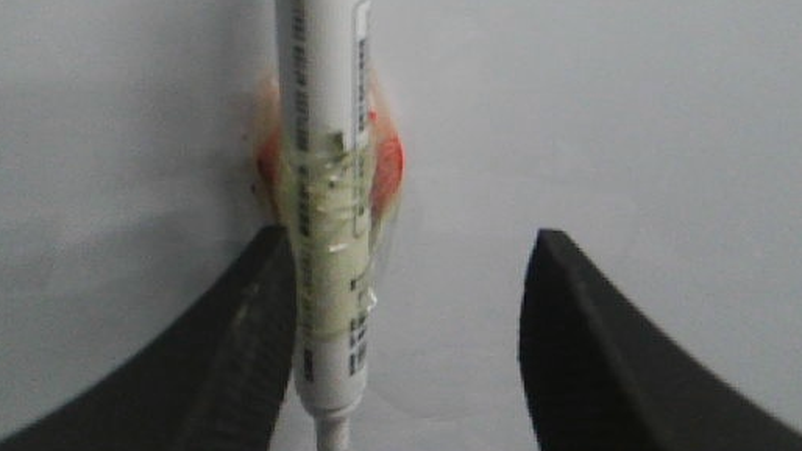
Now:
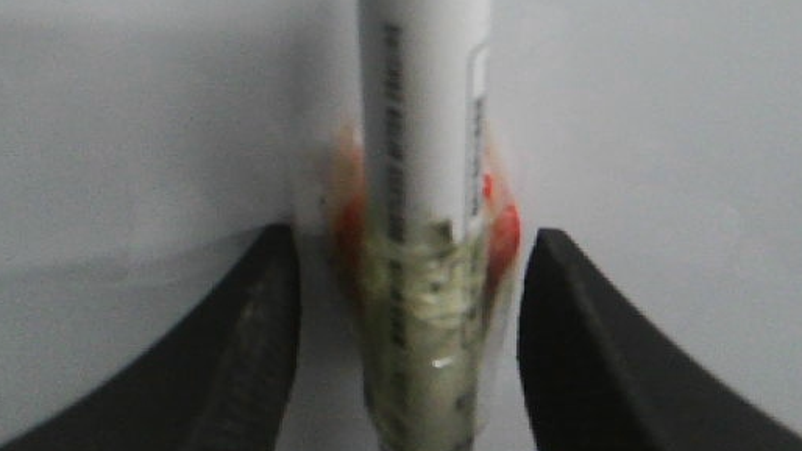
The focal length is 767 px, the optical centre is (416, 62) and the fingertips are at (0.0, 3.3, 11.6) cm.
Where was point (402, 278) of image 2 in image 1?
[307, 179]
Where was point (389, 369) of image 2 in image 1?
[298, 256]
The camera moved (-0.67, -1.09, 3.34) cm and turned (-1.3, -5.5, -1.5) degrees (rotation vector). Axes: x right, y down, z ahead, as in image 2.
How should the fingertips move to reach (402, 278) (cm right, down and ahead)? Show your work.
Match in image 1: (307, 179)
Lens distortion: small
Without the rotation = (307, 179) rotated by (1.3, 5.5, 1.5) degrees = (379, 158)
Shift in y = 158 - 278 = -120 px
Pixels from centre = 158 - 62 = 96 px
Depth = (focal length · move down - pixels from centre · move ahead) / shift = (767 · (-1.09) - 96 · 3.34) / (-120) = (-836.03 - 320.64) / (-120) = -1156.67 / (-120) = 9.6 cm
Right of the camera = (x - centre x) · depth / focal length = (402 - 416) · 9.6 / 767 = -0.2 cm
Down from the camera = (y - centre y) · depth / focal length = (278 - 62) · 9.6 / 767 = 2.7 cm
From the fingertips = (right, down, depth) - fingertips = (-0.2, 2.7, 9.6) - (0.0, 3.3, 11.6) = (-0.2, -0.6, -2.0) cm
Between the fingers? maybe
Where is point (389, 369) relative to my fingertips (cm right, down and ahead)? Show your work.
Match in image 1: (298, 256)
Lens distortion: small
Without the rotation = (298, 256) rotated by (1.3, 5.5, 1.5) degrees = (368, 234)
Shift in y = 234 - 369 = -135 px
Pixels from centre = 234 - 62 = 172 px
Depth = (focal length · move down - pixels from centre · move ahead) / shift = (767 · (-1.09) - 172 · 3.34) / (-135) = (-836.03 - 574.48) / (-135) = -1410.51 / (-135) = 10.4 cm
Right of the camera = (x - centre x) · depth / focal length = (389 - 416) · 10.4 / 767 = -0.4 cm
Down from the camera = (y - centre y) · depth / focal length = (369 - 62) · 10.4 / 767 = 4.2 cm
From the fingertips = (right, down, depth) - fingertips = (-0.4, 4.2, 10.4) - (0.0, 3.3, 11.6) = (-0.4, 0.9, -1.2) cm
Between the fingers? yes
